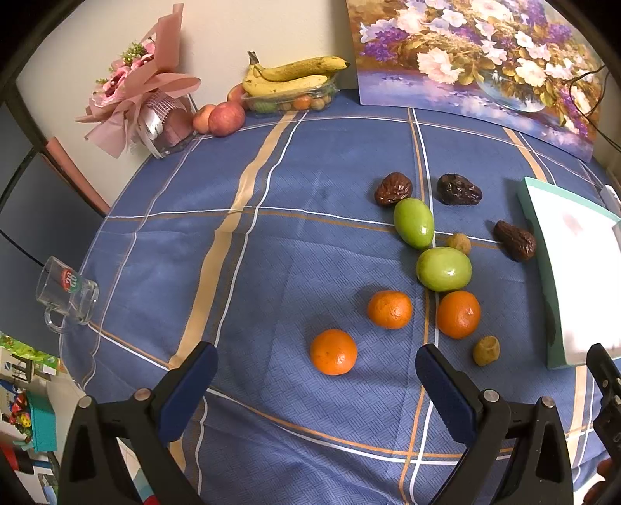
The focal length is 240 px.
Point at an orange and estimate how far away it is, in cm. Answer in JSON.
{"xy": [333, 348], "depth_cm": 16.4}
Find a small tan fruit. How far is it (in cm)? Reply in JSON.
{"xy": [486, 351], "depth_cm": 14.5}
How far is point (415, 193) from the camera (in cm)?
24.3
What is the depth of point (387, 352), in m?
0.178
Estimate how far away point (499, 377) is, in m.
0.145
